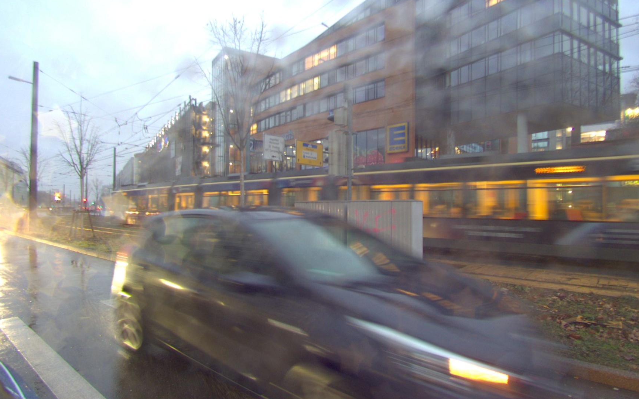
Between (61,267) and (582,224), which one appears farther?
(582,224)

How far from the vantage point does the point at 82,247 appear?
12.6m

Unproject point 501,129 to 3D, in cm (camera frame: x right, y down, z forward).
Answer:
(1961, -735, 4068)

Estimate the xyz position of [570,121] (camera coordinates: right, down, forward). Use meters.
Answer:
(24.69, -7.43, 37.25)

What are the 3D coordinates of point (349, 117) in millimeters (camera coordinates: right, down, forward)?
(744, -1969, 9183)

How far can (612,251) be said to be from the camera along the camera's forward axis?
999cm

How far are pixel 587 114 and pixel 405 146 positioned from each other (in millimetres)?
16092

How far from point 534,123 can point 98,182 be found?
5910 cm

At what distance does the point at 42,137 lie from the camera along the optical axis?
21.1 m

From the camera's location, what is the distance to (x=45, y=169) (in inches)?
947

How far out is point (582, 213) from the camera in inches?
409

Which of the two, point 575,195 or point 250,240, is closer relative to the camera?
point 250,240

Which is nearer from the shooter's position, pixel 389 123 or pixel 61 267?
pixel 61 267

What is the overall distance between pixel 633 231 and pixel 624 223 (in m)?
0.26

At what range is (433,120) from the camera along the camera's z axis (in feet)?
134

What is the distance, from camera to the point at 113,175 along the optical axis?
166ft

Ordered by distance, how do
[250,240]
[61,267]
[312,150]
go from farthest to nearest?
[312,150] > [61,267] > [250,240]

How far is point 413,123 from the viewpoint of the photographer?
3935 centimetres

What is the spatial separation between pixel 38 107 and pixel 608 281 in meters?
27.5

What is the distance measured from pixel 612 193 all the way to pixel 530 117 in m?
29.0

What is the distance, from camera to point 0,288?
669cm

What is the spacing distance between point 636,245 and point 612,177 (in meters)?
1.78

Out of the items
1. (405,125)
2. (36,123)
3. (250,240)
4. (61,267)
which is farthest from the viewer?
(405,125)
